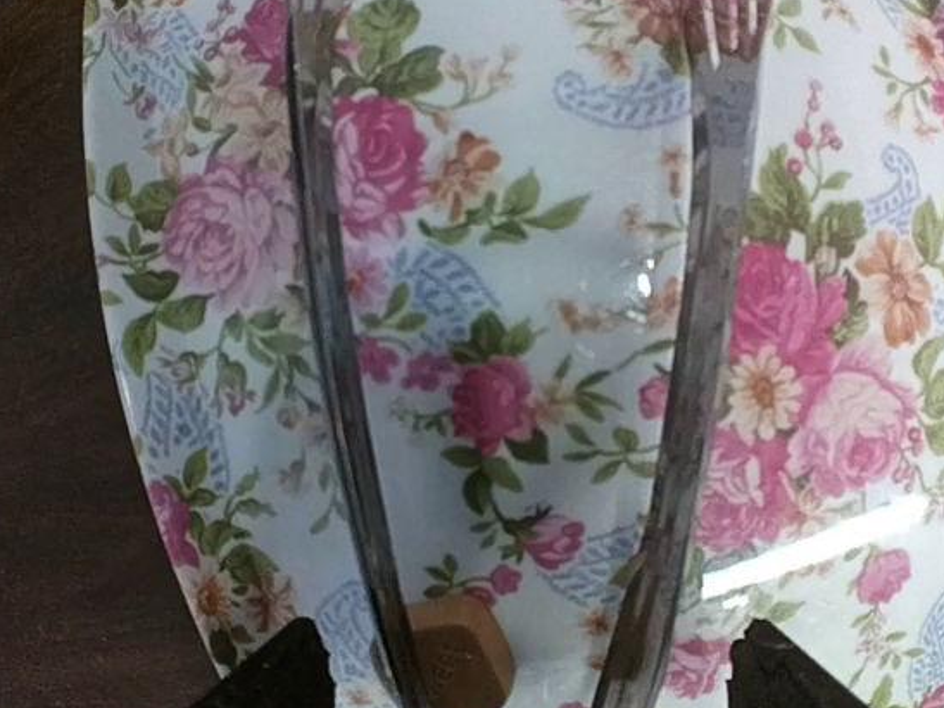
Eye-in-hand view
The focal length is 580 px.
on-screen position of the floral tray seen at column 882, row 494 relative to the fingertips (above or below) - above
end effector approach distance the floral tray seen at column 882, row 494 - 0.026 m
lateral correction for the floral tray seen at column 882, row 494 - right
